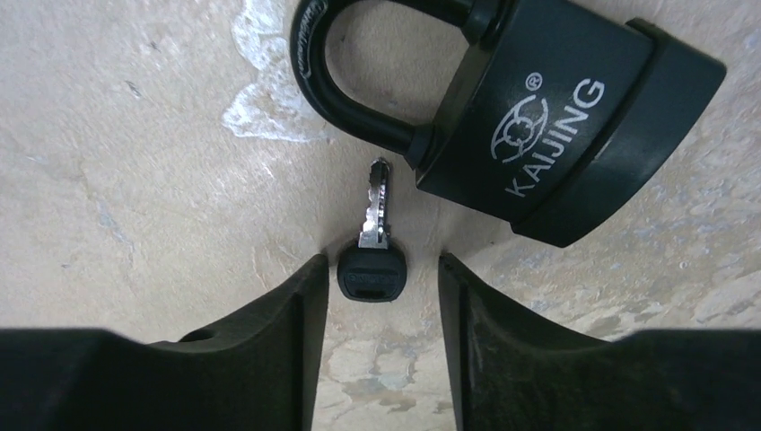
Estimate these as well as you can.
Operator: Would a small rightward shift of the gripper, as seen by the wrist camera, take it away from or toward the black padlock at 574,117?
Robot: toward
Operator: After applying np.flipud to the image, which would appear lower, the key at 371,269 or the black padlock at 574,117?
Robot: the black padlock
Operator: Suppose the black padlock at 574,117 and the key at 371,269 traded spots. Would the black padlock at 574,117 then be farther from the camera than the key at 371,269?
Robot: yes
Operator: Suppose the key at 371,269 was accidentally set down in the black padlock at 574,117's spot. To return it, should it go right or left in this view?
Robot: left
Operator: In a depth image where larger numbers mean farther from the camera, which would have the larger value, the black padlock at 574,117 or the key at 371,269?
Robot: the key
